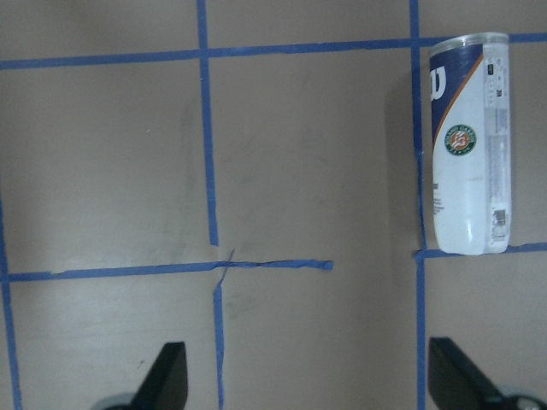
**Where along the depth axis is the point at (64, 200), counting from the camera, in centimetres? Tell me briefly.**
Along the camera's viewing axis, the point at (64, 200) is 45 cm out.

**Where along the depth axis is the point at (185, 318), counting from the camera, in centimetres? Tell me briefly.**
Along the camera's viewing axis, the point at (185, 318) is 46 cm out.

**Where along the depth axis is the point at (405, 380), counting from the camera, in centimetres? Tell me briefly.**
Along the camera's viewing axis, the point at (405, 380) is 48 cm out.

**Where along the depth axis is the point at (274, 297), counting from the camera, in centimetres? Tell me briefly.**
Along the camera's viewing axis, the point at (274, 297) is 46 cm out.

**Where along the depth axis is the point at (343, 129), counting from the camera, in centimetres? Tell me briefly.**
Along the camera's viewing axis, the point at (343, 129) is 45 cm out.

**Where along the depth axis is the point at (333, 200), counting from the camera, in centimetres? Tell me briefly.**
Along the camera's viewing axis, the point at (333, 200) is 46 cm out.

